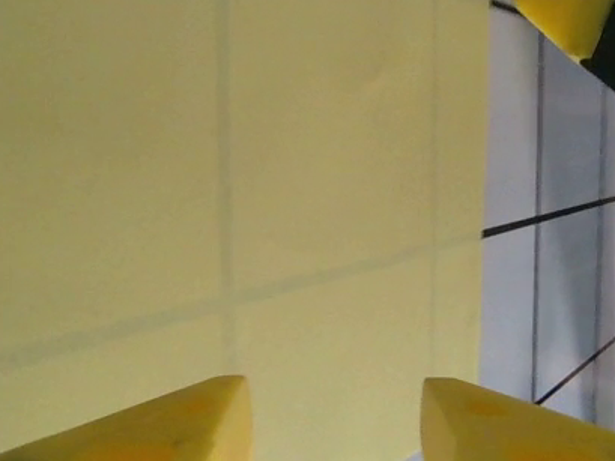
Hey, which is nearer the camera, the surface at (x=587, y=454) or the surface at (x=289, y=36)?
The surface at (x=587, y=454) is closer.

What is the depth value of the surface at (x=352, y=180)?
That's 19.0 cm.

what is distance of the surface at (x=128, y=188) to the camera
It's 13.4 cm away.

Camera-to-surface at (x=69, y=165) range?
12.4 cm, roughly.

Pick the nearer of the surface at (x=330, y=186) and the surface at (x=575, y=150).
The closer one is the surface at (x=330, y=186).

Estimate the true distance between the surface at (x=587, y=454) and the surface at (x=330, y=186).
12.2 cm

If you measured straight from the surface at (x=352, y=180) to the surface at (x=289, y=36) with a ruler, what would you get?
Just about 5.1 cm.

